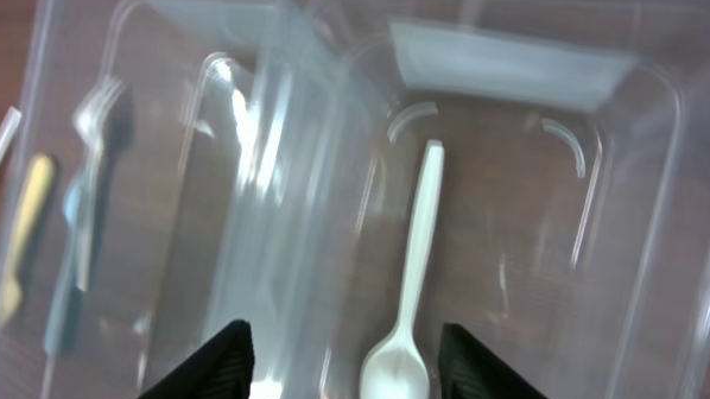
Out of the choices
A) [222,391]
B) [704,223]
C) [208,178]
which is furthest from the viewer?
[208,178]

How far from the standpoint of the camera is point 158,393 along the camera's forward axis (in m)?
0.059

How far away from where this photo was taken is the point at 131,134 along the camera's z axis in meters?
0.282

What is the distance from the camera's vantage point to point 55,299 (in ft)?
0.990

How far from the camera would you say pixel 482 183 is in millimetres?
206

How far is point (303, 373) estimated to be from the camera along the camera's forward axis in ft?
0.768

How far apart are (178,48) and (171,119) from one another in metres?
0.051

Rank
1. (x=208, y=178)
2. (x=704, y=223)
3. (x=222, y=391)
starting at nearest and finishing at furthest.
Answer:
(x=222, y=391), (x=704, y=223), (x=208, y=178)

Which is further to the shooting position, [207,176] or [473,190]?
[207,176]

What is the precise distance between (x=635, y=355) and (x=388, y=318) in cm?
11.9

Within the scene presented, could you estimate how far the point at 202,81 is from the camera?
26.3 centimetres

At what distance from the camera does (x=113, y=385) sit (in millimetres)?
281

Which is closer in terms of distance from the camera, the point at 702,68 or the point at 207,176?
the point at 702,68

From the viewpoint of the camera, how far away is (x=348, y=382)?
0.225 metres

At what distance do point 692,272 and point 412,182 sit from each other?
0.135 meters

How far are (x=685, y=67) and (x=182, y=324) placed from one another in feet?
1.056

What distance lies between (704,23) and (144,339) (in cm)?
37.4

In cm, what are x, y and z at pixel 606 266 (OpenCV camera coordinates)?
(12.2, 3.3, 18.8)

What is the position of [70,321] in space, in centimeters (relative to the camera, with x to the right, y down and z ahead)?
(-22.5, 9.6, 29.6)

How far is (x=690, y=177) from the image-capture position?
0.179 meters

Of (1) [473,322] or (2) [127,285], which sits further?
(2) [127,285]

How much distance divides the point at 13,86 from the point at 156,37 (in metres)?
0.159

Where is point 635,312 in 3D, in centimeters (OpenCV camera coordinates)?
(13.3, 5.4, 18.4)
